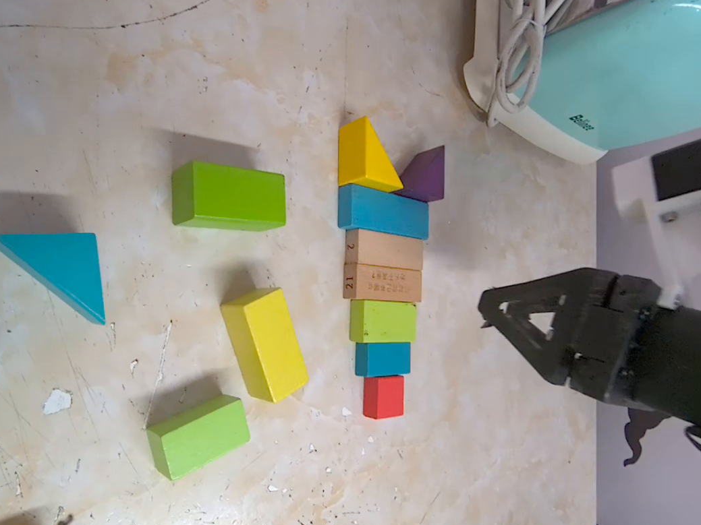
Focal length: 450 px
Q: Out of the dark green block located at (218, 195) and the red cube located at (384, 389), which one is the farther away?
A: The red cube
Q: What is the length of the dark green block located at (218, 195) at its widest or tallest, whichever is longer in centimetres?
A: Around 6.5 centimetres
